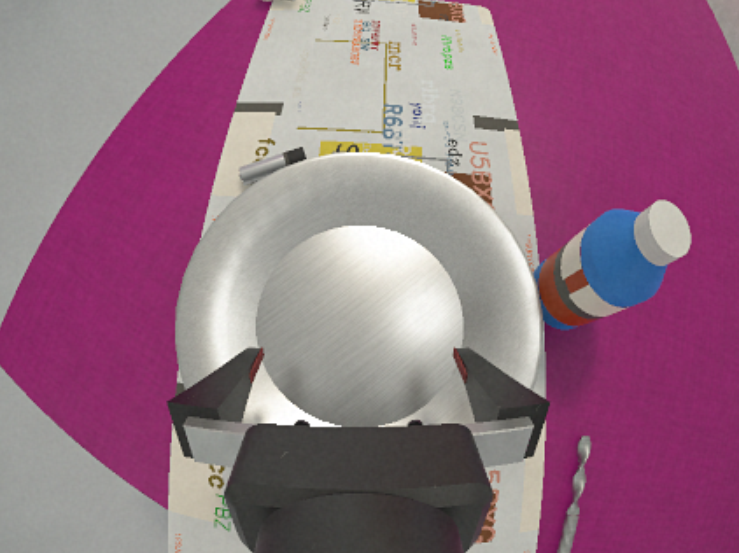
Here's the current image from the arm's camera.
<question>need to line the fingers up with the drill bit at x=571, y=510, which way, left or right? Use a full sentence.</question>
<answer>To line up with the drill bit at x=571, y=510, the gripper must shift right.</answer>
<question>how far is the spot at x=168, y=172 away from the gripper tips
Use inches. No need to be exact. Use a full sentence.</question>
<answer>The distance separating the spot at x=168, y=172 from the fingertips is 9 in.</answer>
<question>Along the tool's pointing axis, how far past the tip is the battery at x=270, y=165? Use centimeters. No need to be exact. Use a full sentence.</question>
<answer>The fingertips would draw even with the battery at x=270, y=165 after a forward move of 12 cm.</answer>
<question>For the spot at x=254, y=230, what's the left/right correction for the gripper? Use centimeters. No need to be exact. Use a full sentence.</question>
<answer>The horizontal offset in the image from the tool tip to the spot at x=254, y=230 is 7 cm left.</answer>
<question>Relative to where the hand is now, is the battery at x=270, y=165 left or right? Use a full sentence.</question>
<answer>Aligning the TCP with the battery at x=270, y=165 requires a shift to the left.</answer>
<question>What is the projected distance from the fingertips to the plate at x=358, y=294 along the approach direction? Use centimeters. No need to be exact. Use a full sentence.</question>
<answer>Moving straight along its axis, the tool tip reaches the level of the plate at x=358, y=294 after 8 cm.</answer>
